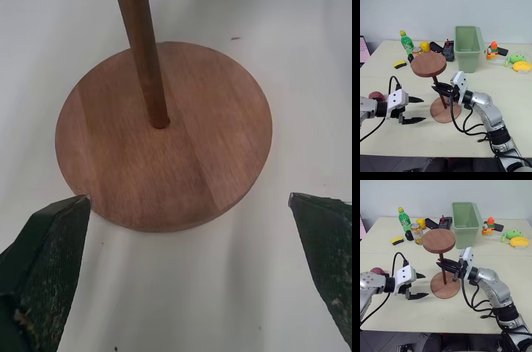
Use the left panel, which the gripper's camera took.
1. The pole at <145, 60> is how far from the camera? Use centimetres. Round it. Tell me briefly.
I'd say 13 cm.
2. How far is it from pixel <47, 56> over to the pole at <145, 60>? Use centimetres. Round it. Tell me briefly.
The distance is about 14 cm.
3. How much distance separates the camera from pixel <135, 19>? Use centimetres. Round it. Tell me briefly.
It's roughly 11 cm from the lens.
4. How far does pixel <286, 125> lie from the point of view of this shot? Use centimetres. Round it. Tell me briefly.
Close to 19 cm.
5. Does pixel <47, 56> appear closer to the camera than pixel <217, 78> in this picture?
No.
6. Between pixel <135, 19> and pixel <103, 285>, how far is it? Use centimetres. Round it. Tell me briefly.
Approximately 14 cm.
7. Distance, pixel <87, 43> to pixel <217, 78>? Use centimetres. Round it. Tell me briefly.
They're about 12 cm apart.
8. More than 30 cm between the camera and pixel <103, 285>?
No.
